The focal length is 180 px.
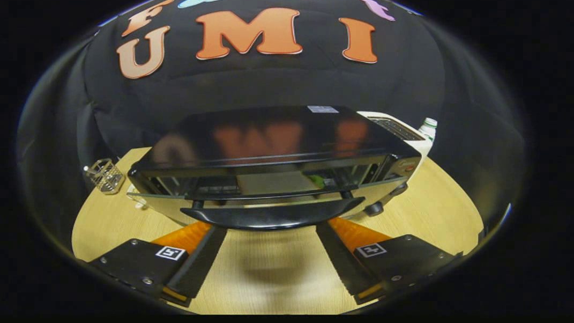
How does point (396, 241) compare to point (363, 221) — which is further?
point (363, 221)

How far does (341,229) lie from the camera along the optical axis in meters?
0.115

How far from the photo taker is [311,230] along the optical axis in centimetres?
30.5

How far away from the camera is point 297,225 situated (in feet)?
0.373

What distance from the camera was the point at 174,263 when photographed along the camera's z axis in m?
0.058

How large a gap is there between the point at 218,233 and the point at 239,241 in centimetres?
18.7

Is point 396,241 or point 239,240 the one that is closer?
point 396,241

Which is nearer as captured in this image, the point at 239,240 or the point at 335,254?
the point at 335,254

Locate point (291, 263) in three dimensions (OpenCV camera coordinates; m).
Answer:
(0.012, 0.193, 0.245)

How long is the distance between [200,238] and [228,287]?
193 millimetres

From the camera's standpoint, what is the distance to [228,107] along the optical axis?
0.628 m

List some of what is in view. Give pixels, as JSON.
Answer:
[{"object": "food", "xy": [318, 180]}, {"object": "table", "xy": [438, 210]}, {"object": "oven", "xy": [271, 156]}]

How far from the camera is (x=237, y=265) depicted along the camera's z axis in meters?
0.235

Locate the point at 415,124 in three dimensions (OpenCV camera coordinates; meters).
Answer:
(0.725, -0.228, 0.765)

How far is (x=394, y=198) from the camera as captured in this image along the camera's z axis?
37.2cm

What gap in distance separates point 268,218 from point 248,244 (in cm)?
20.7

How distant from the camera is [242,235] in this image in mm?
292

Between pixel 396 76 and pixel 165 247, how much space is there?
91.9 centimetres
